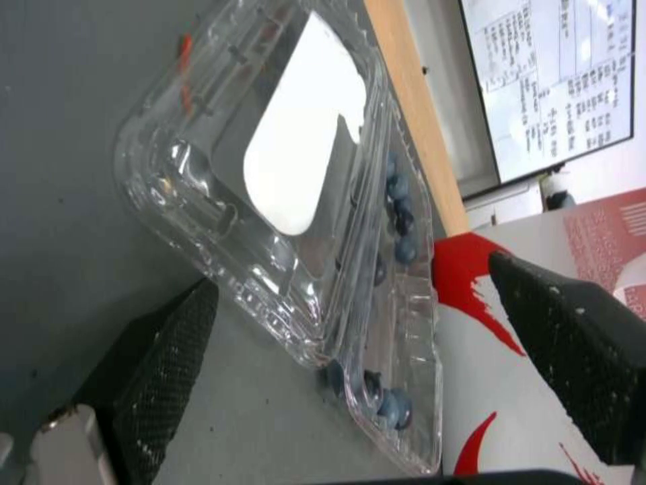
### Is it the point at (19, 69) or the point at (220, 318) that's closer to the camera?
point at (19, 69)

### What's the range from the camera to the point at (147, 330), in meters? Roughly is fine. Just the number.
0.08

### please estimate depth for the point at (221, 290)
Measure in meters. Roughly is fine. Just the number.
0.12

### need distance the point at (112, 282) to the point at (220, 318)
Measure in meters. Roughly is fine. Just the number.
0.04

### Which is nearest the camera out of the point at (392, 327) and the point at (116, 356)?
point at (116, 356)

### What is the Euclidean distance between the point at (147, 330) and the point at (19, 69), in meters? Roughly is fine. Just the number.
0.06

